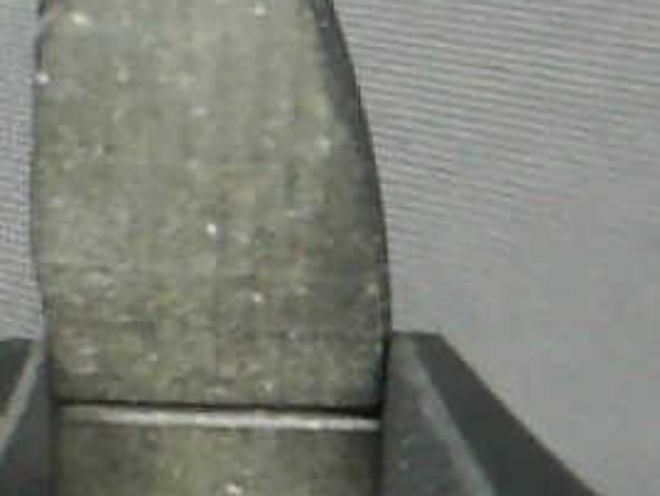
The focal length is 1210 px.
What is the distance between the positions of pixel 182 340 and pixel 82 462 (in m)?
0.017

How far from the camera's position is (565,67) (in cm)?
27.0

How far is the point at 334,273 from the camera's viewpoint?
0.119 meters

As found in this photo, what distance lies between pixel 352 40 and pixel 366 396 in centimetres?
17.1

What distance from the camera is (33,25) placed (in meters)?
0.303

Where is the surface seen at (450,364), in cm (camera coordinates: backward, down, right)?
(-11.8, 1.1, 1.1)

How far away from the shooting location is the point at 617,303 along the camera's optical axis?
10.27 inches

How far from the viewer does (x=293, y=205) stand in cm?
11.7

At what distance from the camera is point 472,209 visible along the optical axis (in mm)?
270

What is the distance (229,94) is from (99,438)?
3.7 centimetres

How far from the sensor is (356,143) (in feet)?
0.383

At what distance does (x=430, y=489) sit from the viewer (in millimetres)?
108

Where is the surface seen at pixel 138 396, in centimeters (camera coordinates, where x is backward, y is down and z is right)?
(-12.2, 1.5, -1.9)

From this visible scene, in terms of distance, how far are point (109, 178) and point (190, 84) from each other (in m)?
0.012

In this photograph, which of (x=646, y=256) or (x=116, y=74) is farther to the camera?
(x=646, y=256)

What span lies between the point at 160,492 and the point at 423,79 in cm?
16.9

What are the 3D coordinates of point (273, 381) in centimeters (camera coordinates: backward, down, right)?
(-12.2, 1.3, -0.6)

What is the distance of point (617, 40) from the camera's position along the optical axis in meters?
0.268

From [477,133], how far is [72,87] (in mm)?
171
